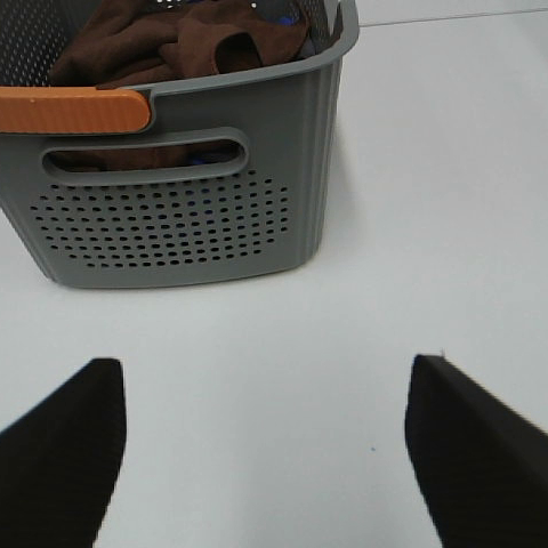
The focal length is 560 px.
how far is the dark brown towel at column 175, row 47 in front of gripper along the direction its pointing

344 mm

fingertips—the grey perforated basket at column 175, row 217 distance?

270 mm

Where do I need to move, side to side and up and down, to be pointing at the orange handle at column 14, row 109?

Left: 128 mm, up: 35 mm

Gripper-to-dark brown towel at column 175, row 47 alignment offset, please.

Left: 61 mm, up: 63 mm

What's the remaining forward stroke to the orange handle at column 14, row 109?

206 mm

